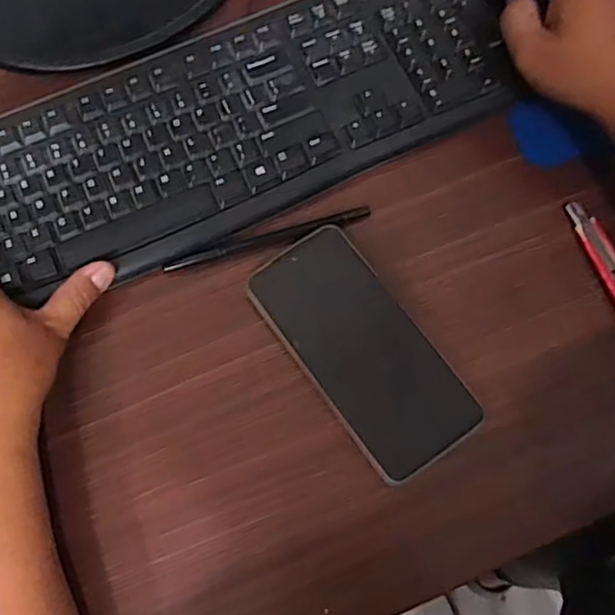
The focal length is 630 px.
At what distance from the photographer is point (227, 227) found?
0.43m

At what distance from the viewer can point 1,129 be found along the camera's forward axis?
443 mm

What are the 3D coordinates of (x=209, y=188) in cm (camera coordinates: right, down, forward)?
(-7.0, -8.2, 43.5)

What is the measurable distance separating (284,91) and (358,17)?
84mm

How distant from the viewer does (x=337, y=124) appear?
1.479ft

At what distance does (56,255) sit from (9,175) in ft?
0.24

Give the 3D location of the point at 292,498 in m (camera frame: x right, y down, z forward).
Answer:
(-0.010, 0.120, 0.391)

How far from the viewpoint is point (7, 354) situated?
34.7 centimetres

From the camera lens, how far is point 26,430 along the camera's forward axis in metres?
0.34

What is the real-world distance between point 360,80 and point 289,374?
22.1 cm

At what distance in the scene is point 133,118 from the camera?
0.45 meters

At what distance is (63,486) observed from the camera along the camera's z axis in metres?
0.39

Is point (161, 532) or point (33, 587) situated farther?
point (161, 532)

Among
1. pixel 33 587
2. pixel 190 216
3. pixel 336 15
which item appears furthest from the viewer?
pixel 336 15

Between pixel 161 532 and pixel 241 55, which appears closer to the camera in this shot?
pixel 161 532

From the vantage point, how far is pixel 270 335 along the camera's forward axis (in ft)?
1.36

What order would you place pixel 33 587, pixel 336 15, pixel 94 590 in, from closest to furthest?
pixel 33 587 < pixel 94 590 < pixel 336 15

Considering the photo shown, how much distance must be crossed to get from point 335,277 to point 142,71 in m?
0.21

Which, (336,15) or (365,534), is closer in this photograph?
(365,534)

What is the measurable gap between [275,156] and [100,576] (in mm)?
298

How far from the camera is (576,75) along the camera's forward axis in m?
0.41

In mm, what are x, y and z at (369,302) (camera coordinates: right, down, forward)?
(39, -3, 415)

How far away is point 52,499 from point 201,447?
0.324ft
